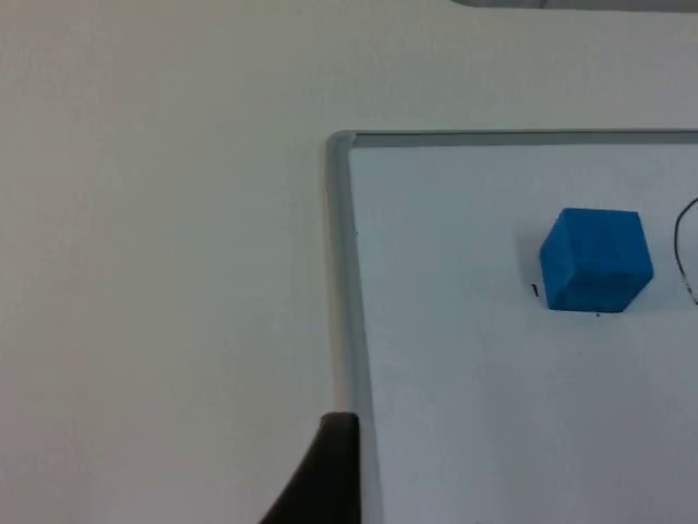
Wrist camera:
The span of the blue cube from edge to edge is 2.8 in.
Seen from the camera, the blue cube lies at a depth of 16.4 in.
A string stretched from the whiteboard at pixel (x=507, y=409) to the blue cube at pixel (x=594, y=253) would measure 4.4 in.
